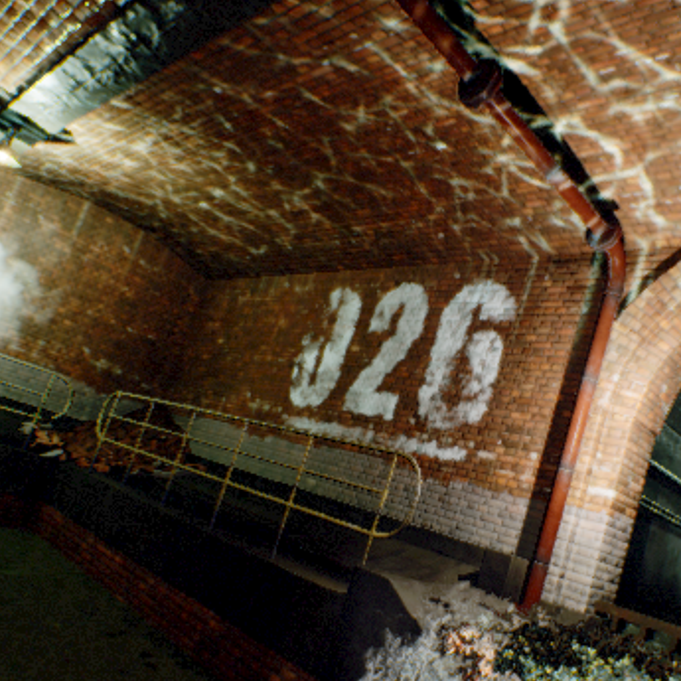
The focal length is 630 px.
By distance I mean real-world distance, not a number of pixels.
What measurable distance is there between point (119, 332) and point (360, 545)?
8.17 m

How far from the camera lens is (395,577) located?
507 centimetres

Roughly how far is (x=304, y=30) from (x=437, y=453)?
4.87 meters

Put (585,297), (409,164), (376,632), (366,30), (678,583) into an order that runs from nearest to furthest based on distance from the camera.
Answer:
(376,632) < (366,30) < (585,297) < (409,164) < (678,583)

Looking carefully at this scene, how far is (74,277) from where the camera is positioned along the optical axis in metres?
13.3

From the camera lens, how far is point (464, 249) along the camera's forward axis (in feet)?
29.0

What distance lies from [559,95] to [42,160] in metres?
8.82

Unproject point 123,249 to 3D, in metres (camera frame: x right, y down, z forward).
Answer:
(-4.26, -1.73, 13.86)

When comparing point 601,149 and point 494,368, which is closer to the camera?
point 601,149

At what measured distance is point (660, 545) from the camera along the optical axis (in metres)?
8.55

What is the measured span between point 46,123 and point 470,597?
813 centimetres

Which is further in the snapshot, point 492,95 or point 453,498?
point 453,498

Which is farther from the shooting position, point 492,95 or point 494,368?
point 494,368

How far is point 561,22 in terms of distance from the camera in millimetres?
5013

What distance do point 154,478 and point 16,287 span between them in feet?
15.0

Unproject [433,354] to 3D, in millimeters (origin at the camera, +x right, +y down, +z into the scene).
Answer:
(1348, 226, 8806)

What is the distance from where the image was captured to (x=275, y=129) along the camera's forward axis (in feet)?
26.8

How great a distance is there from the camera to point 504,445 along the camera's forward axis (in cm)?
730

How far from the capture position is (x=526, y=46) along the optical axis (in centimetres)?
539

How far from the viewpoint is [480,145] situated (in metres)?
6.93

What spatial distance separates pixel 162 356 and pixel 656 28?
460 inches

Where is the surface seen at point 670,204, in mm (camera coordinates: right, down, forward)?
(3409, -1385, 6299)

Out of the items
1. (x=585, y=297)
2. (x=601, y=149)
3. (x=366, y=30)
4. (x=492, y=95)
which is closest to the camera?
(x=492, y=95)
